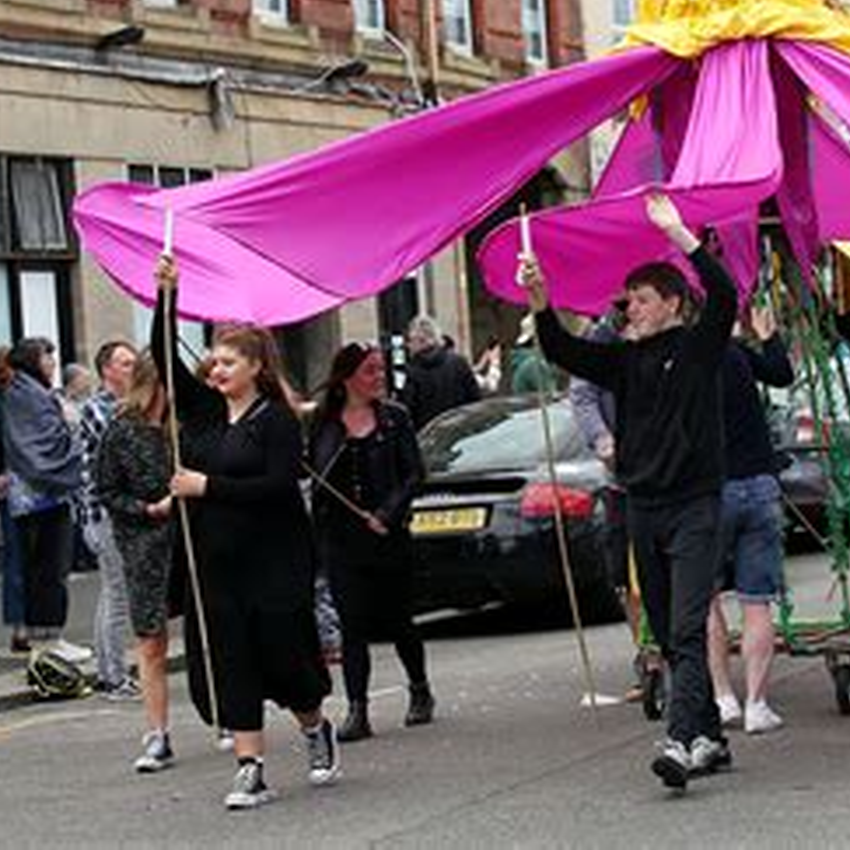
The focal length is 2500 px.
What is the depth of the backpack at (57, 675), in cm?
1339.1
